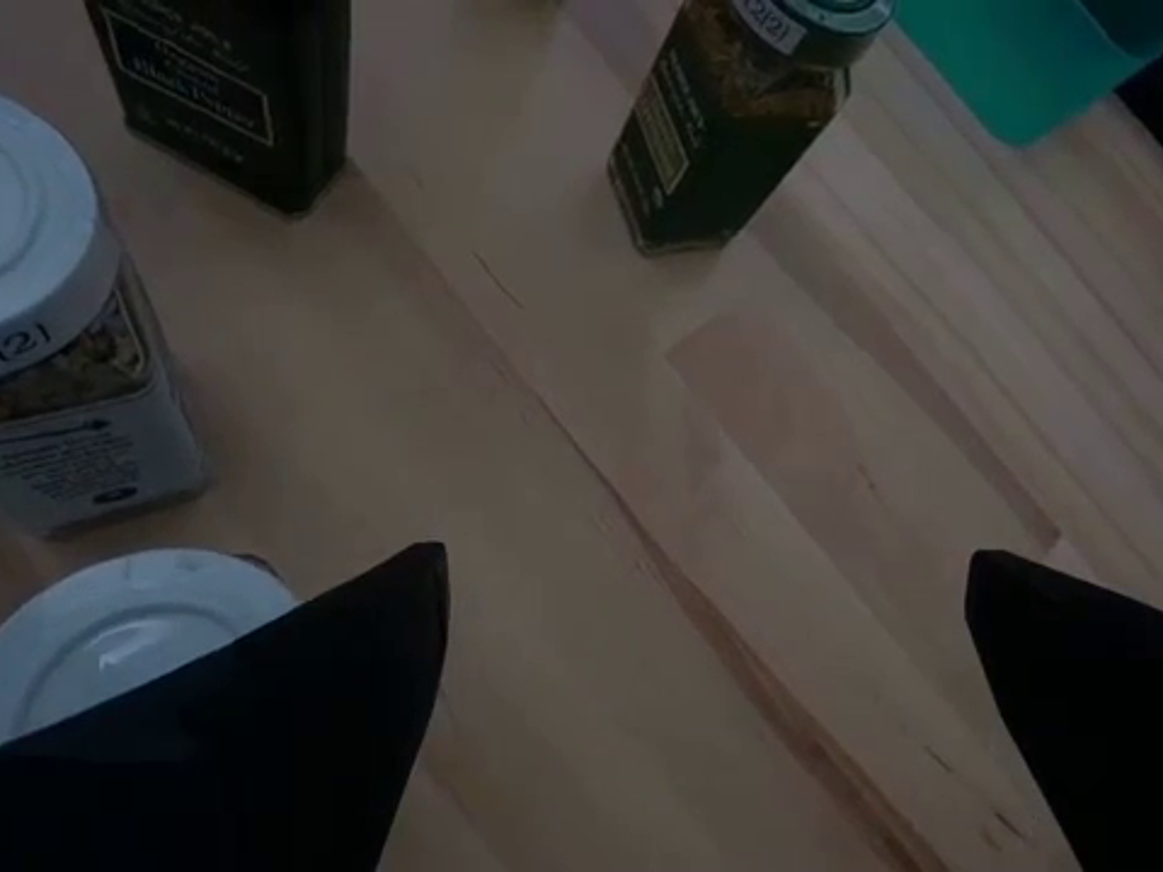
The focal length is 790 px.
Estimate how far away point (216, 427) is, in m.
0.215
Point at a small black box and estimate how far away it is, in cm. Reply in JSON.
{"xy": [231, 71], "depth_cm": 19.5}
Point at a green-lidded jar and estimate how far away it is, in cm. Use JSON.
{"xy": [742, 95], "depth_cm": 21.5}
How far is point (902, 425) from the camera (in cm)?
30.1
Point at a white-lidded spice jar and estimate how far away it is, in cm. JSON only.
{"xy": [20, 386], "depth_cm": 12.5}
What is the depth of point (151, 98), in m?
0.215
